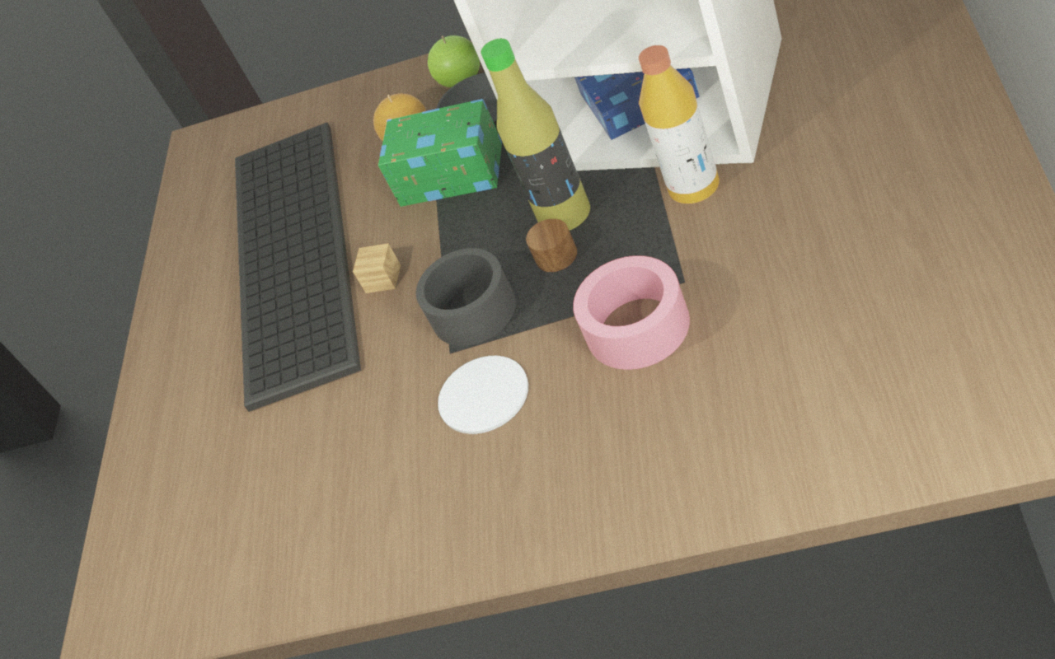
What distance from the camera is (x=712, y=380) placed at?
1.236 meters

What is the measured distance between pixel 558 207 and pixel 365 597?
1.516 ft

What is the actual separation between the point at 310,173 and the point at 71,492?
4.819 ft

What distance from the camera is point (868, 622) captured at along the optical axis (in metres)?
2.045

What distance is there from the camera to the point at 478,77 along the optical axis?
5.324 feet

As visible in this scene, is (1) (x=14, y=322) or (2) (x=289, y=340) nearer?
(2) (x=289, y=340)

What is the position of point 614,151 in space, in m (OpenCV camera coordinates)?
(0.097, -0.198, 1.471)

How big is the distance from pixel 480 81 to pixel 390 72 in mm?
168

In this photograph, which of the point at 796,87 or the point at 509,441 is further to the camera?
the point at 796,87

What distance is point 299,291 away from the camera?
148.1cm

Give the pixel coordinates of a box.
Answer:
[441,153]

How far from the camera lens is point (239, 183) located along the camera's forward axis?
1.656 m

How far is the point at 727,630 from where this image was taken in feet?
6.926

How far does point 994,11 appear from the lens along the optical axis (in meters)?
1.314

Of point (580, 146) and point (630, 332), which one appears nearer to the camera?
point (630, 332)

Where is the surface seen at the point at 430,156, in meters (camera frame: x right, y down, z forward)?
(-0.109, -0.194, 1.483)

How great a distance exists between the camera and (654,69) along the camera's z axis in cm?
128.3

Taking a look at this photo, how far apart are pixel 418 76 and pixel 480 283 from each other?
0.413 meters
